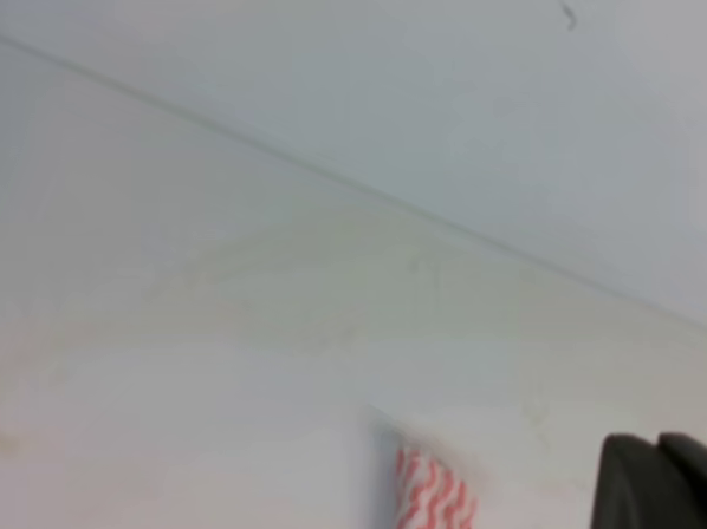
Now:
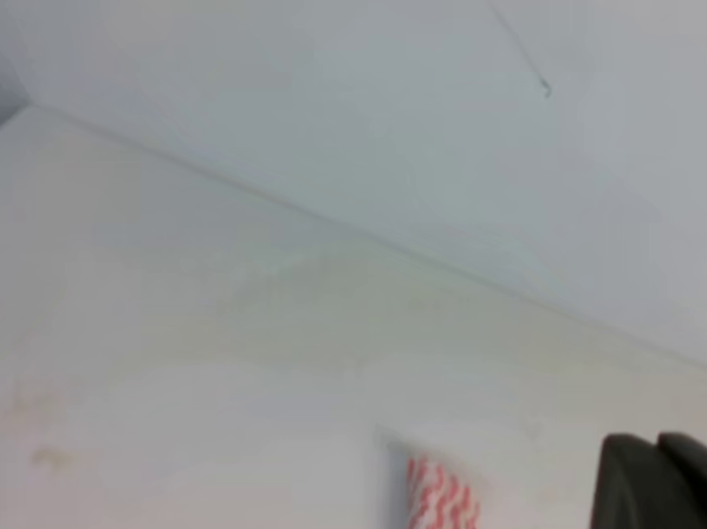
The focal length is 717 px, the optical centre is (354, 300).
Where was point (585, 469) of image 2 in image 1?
[595, 460]
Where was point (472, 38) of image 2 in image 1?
out of view
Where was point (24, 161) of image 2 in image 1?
out of view
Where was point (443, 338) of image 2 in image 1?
[440, 306]
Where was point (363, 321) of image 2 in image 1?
[350, 287]
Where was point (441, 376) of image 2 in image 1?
[437, 350]
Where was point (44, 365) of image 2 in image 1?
out of view
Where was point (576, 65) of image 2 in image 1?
out of view
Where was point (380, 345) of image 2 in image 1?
[369, 314]
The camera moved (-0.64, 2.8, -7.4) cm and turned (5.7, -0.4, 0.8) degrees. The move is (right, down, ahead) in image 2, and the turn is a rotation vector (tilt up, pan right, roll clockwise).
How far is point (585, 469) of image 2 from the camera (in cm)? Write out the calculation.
In image 1: (595, 460)
Lens distortion: small
Without the rotation = (595, 460) rotated by (-5.7, 0.4, -0.8) degrees = (610, 534)
Parallax in y = 534 - 469 = 65 px
Pixels from centre = 534 - 300 = 234 px
Depth = (focal length * move down - pixels from centre * move ahead) / parallax = (717 * 2.8 - 234 * (-7.4)) / 65 = (2007.6 - (-1731.6)) / 65 = 3739.2 / 65 = 57.5 cm
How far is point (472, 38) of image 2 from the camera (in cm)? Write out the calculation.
In image 1: out of view, so can't triangulate
Estimated depth: about 45.4 cm
